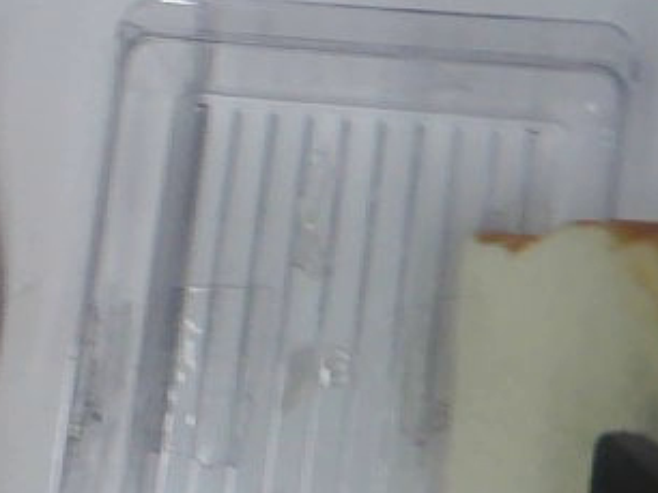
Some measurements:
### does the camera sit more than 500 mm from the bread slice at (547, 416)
no

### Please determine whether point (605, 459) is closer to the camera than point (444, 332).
yes

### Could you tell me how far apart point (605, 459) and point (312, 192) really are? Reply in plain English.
Somewhere around 212 mm.

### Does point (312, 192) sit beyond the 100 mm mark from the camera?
yes

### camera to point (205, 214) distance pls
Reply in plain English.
It's 322 mm away.

